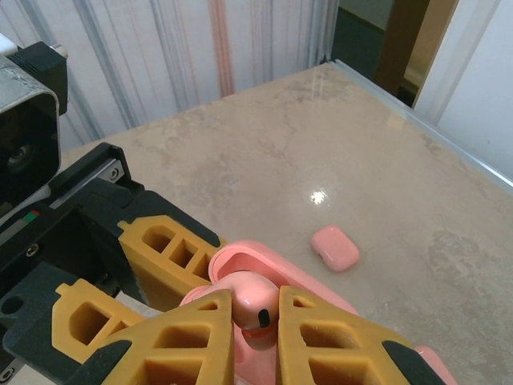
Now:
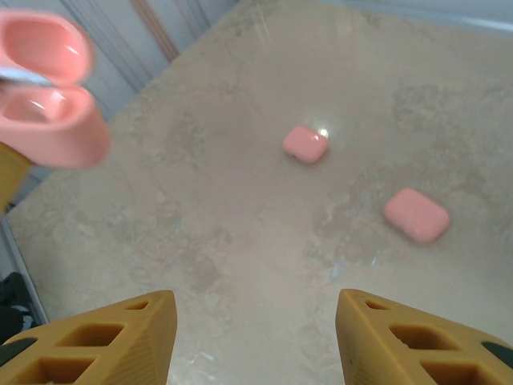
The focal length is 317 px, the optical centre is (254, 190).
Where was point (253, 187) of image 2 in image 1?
hidden
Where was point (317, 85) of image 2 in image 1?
[362, 188]
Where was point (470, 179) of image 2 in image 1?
[491, 363]
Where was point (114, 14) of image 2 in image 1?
[192, 32]
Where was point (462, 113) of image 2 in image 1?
[497, 285]
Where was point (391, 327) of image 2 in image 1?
on the gripper
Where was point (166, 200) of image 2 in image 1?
hidden
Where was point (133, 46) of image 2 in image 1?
[195, 66]
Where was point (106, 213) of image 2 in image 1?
hidden
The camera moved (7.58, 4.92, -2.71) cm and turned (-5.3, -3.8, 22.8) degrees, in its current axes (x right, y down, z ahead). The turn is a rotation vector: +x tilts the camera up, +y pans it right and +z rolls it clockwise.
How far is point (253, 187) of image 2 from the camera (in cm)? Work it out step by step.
In image 1: hidden, so can't triangulate
Depth by eye: about 43.9 cm
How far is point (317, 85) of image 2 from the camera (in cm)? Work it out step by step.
In image 1: (362, 188)
Lens distortion: small
Corrected for the turn = (362, 188) rotated by (5.3, 3.8, -22.8) degrees = (371, 111)
Disparity in x = 371 - 317 = 54 px
Pixels from centre = 371 - 254 = 117 px
Depth = (focal length * move right - pixels from centre * move ahead) / disparity = (317 * 7.58 - 117 * (-2.71)) / 54 = (2402.86 - (-317.07)) / 54 = 2719.93 / 54 = 50.4 cm
